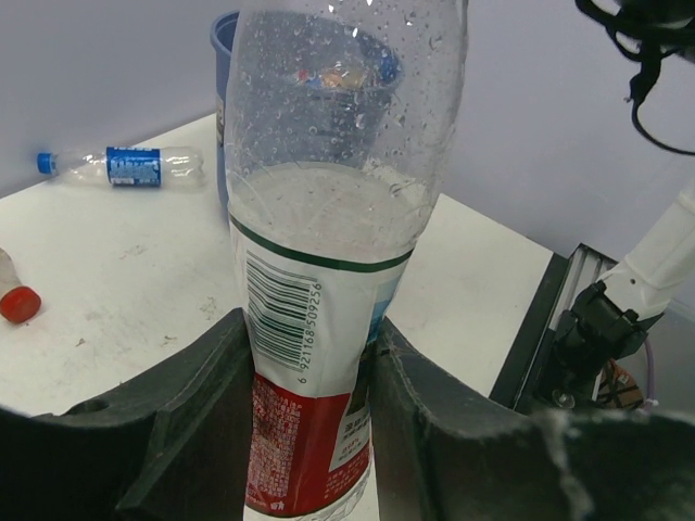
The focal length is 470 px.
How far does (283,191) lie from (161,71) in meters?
0.808

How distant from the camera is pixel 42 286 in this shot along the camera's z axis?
55.6cm

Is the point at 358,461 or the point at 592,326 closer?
the point at 358,461

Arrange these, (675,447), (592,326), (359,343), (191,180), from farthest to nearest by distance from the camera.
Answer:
(191,180) → (592,326) → (359,343) → (675,447)

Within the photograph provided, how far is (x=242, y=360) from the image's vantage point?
112 mm

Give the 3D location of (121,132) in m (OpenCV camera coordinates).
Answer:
(-0.383, -0.216, 0.776)

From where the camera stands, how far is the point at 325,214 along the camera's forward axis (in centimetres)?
10.1

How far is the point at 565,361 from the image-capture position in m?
0.643

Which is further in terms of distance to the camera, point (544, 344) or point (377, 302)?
point (544, 344)

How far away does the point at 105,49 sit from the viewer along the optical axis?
2.215ft

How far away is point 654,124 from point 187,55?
77.8cm

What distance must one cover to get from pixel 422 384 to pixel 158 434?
0.153 ft

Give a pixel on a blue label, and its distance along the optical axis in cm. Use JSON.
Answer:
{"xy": [124, 166], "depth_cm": 68.2}

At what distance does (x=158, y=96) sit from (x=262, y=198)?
0.815 metres

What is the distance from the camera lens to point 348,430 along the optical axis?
0.130 m

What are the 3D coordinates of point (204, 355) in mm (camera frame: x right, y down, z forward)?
(-31, 20, 99)

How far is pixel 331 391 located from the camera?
12.0 centimetres

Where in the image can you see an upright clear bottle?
[330, 207]

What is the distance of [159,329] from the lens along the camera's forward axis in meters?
0.554
